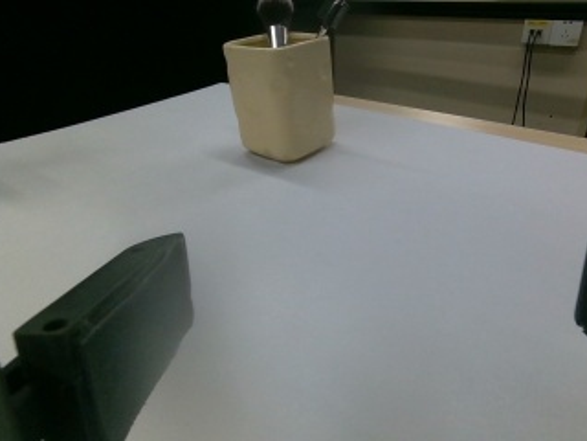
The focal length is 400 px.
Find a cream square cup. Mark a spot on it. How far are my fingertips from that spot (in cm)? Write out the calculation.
Where the fingertips would meet: pixel (377, 250), depth ≈ 11.2 cm
Cream square cup: pixel (279, 78), depth ≈ 34.7 cm
Forward = object depth - fingertip depth = 34.7 - 11.2 = 23.5 cm
Right of the fingertips ≈ -6.6 cm
Down from the fingertips ≈ -13.3 cm
Total distance = √(forward² + right² + down²) = √(23.5² + (-6.6)² + (-13.3)²) = 27.8 cm
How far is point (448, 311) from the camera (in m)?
0.220
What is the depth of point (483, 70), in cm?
141.3
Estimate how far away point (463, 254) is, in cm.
26.2
